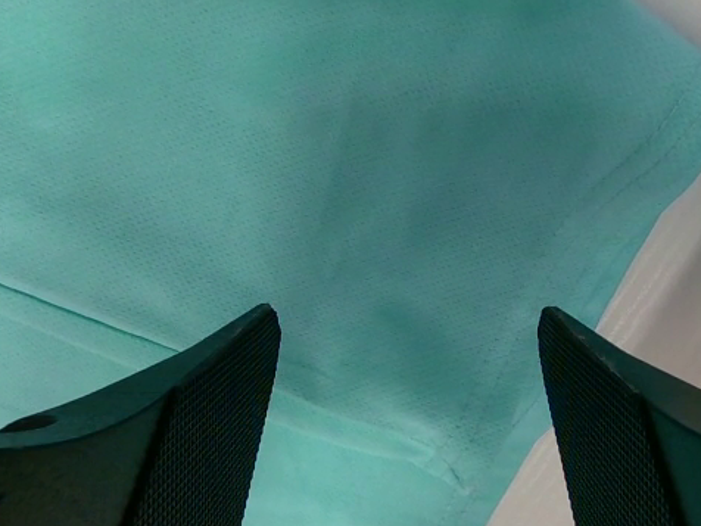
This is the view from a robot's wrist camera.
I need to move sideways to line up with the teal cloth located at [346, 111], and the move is 0.016 meters left.
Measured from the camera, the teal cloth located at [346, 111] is 0.155 meters away.
